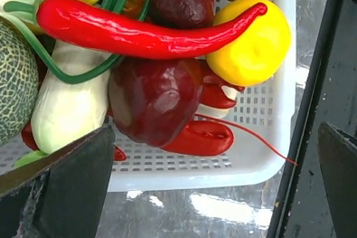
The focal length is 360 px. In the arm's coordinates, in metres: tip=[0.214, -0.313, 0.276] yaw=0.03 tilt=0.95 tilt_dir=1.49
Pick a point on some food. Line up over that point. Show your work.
Food: pixel (155, 102)
Going straight down, the gripper lands at: (189, 123)
Gap right in the image ≈ -0.029 m
Gap up in the image ≈ 0.017 m
Image right, in the arm's axes = (cos(yaw), sin(yaw)) = (cos(0.03), sin(0.03)) = (1.000, 0.030)
Image up, in the arm's axes = (-sin(yaw), cos(yaw)) = (-0.030, 1.000)
Move = gap right · image right + gap up · image up = -0.029 · (1.000, 0.030) + 0.017 · (-0.030, 1.000) = (-0.030, 0.016) m
New position = tip + move = (0.214, -0.313) + (-0.030, 0.016) = (0.184, -0.297) m
Distance to move = √((-0.030)² + 0.016²) = 0.034 m
Lined up already (within 0.02 m)? 0.034 ≥ 0.02, so no
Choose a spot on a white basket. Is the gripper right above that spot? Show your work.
White basket: pixel (278, 124)
Going straight down, the gripper lands at: (189, 123)
Gap right in the image ≈ 0.082 m
Gap up in the image ≈ -0.002 m
Image right, in the arm's axes = (cos(yaw), sin(yaw)) = (cos(0.03), sin(0.03)) = (1.000, 0.030)
Image up, in the arm's axes = (-sin(yaw), cos(yaw)) = (-0.030, 1.000)
Move = gap right · image right + gap up · image up = 0.082 · (1.000, 0.030) + (-0.002) · (-0.030, 1.000) = (0.082, 0.000) m
New position = tip + move = (0.214, -0.313) + (0.082, 0.000) = (0.296, -0.313) m
Distance to move = √(0.082² + 0.000²) = 0.082 m
Lined up (within 0.02 m)? 0.082 ≥ 0.02, so no
